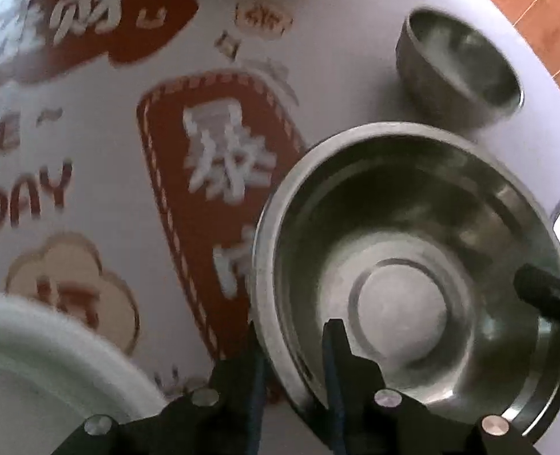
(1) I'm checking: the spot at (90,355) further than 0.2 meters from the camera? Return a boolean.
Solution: false
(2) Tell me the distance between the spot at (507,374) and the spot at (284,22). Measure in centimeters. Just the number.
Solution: 30
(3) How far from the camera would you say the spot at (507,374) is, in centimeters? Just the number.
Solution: 14
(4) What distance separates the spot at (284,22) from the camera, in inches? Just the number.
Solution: 10
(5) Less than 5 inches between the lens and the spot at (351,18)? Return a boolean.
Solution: false
